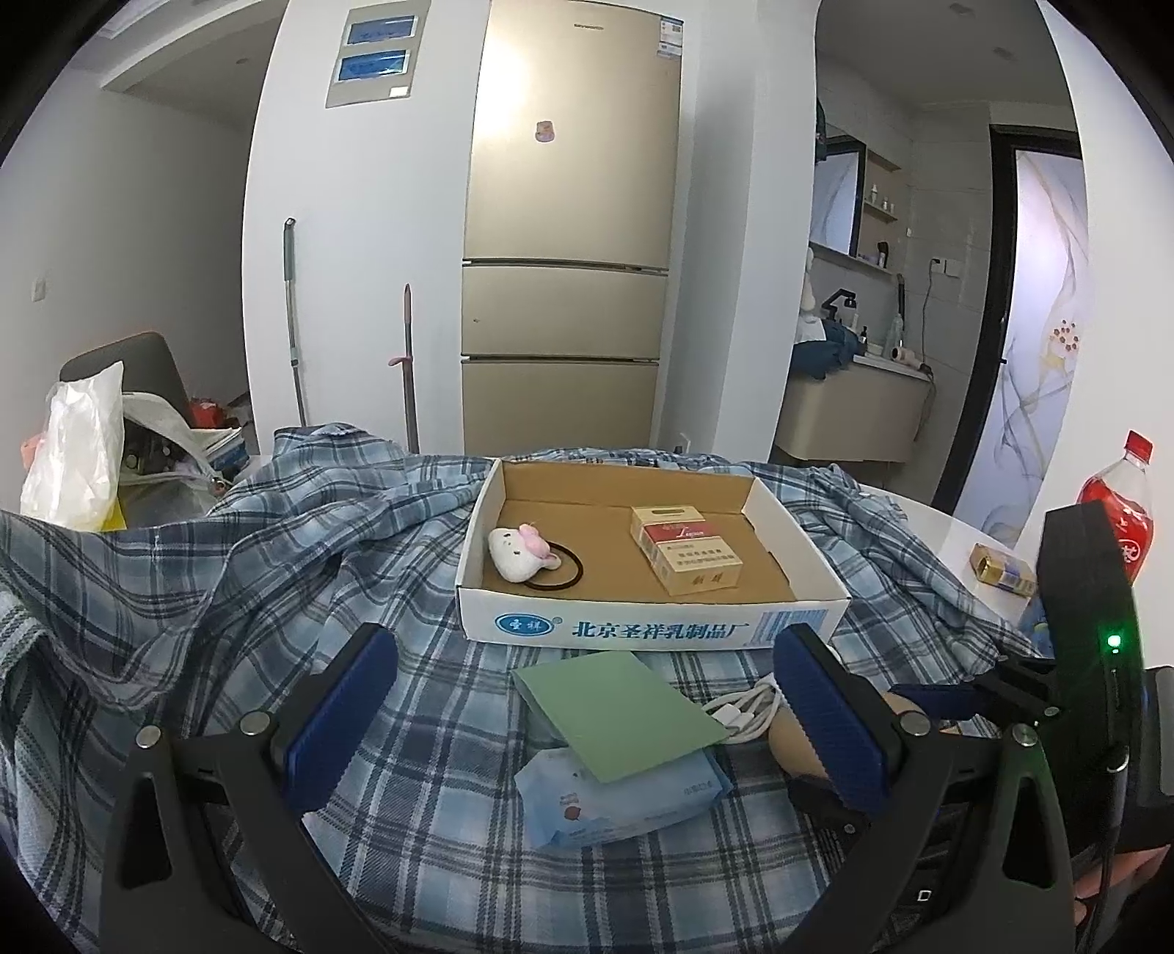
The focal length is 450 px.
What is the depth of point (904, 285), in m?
1.66
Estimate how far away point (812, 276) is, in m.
1.61
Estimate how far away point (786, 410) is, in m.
1.50
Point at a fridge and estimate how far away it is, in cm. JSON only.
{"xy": [572, 173], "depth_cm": 90.0}
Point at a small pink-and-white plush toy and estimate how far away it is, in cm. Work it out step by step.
Position in the image: (519, 551)
Edge pixels: (493, 561), (545, 541)
Span in pixels = √((545 − 493)² + (561 − 541)²) = 56 px
Actual span ≈ 3.8 cm
Distance from the camera = focal length × actual span / span in pixels = 450 × 3.8 / 56 = 30.5 cm
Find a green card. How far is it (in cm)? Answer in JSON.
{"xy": [613, 710], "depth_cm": 19.4}
